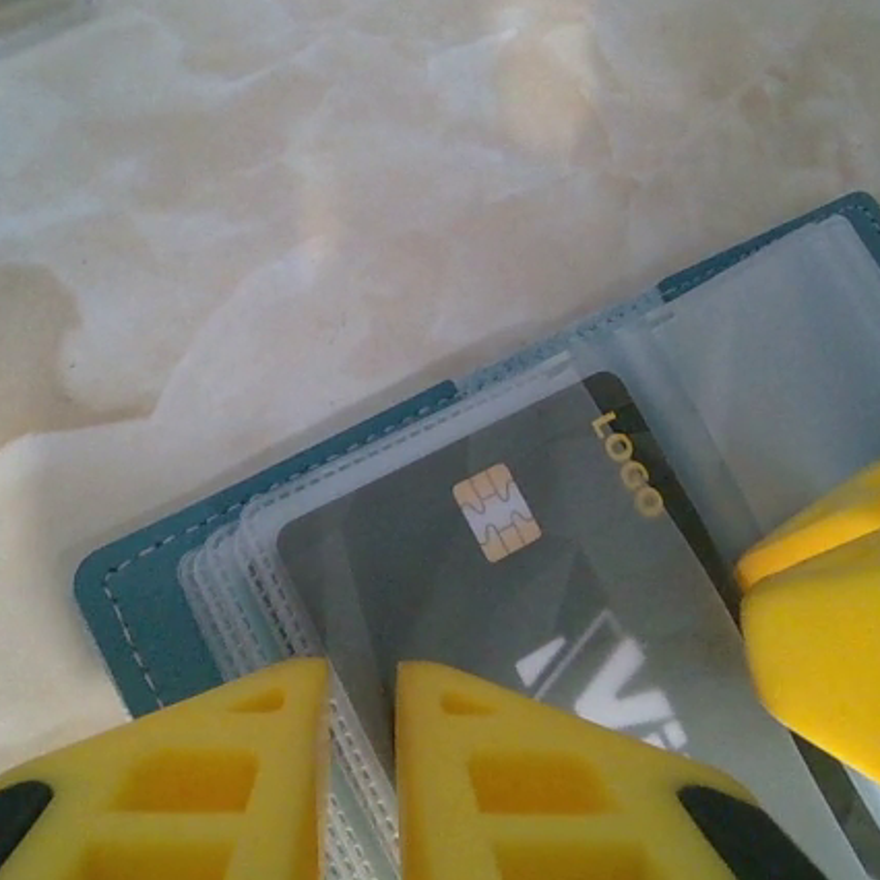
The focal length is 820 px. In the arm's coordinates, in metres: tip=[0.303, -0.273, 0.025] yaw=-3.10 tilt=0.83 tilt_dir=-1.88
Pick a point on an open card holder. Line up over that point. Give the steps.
Open card holder: at (155, 598)
Going straight down, the gripper lands at: (357, 703)
Gap right in the image ≈ -0.024 m
Gap up in the image ≈ 0.012 m
Image right, in the arm's axes = (cos(yaw), sin(yaw)) = (cos(-3.10), sin(-3.10)) = (-0.999, -0.042)
Image up, in the arm's axes = (-sin(yaw), cos(yaw)) = (0.042, -0.999)
Move = gap right · image right + gap up · image up = -0.024 · (-0.999, -0.042) + 0.012 · (0.042, -0.999) = (0.024, -0.011) m
Target = tip + move = (0.303, -0.273) + (0.024, -0.011) = (0.327, -0.284) m
Distance to move = √(0.024² + (-0.011)²) = 0.026 m
Lined up already (within 0.02 m)? 0.026 ≥ 0.02, so no
